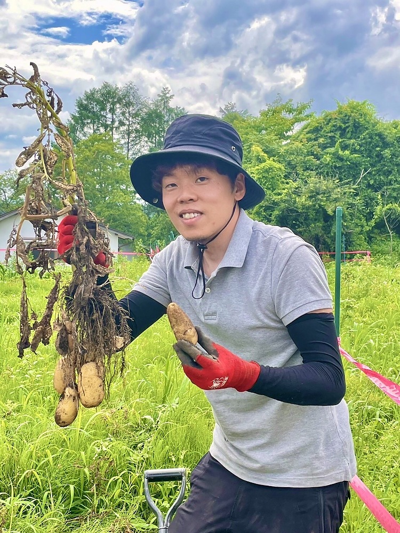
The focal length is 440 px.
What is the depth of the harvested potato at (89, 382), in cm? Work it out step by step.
Edge pixels: (88, 362), (92, 408)
True span ~ 14.6 cm
Span in pixels = sqrt((92 - 88)**2 + (408 - 362)**2) = 46 px
Distance from the camera = focal length * true span / span in pixels = 440 * 14.6 / 46 = 139.7 cm
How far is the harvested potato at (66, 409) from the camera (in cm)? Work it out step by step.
Edge pixels: (74, 389), (61, 427)
True span ~ 13.0 cm
Span in pixels = sqrt((74 - 61)**2 + (427 - 389)**2) = 40 px
Distance from the camera = focal length * true span / span in pixels = 440 * 13.0 / 40 = 143.0 cm
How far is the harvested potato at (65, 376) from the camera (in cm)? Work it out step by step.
Edge pixels: (68, 357), (59, 394)
True span ~ 12.6 cm
Span in pixels = sqrt((68 - 59)**2 + (394 - 357)**2) = 38 px
Distance from the camera = focal length * true span / span in pixels = 440 * 12.6 / 38 = 145.9 cm
